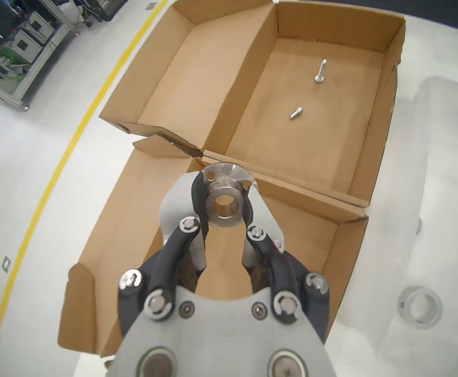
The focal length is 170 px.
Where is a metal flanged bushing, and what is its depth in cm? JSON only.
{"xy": [226, 181], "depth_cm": 12.4}
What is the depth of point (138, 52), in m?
0.336
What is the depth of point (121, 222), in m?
0.338
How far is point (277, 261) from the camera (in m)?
0.074
